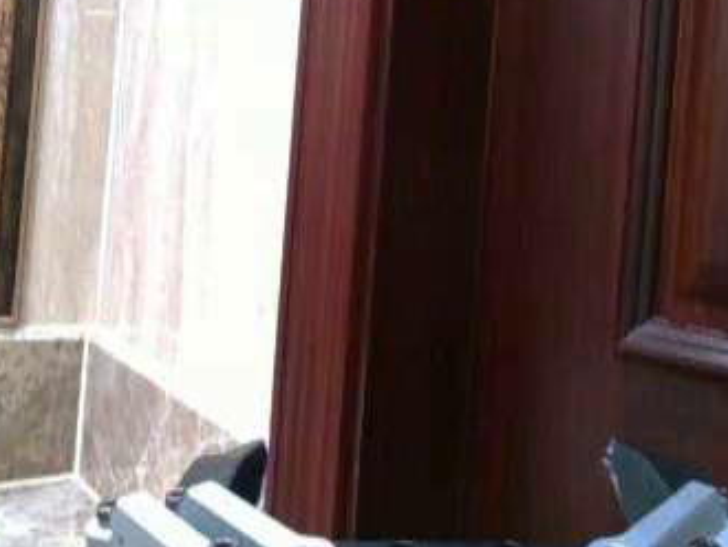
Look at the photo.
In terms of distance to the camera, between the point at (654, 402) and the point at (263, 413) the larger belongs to the point at (263, 413).
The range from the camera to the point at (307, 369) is 0.497 metres.
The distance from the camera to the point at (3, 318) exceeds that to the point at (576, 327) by 0.283 metres.
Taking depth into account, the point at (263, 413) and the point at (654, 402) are 0.283 metres apart.
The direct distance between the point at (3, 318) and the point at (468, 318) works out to 0.496 metres.
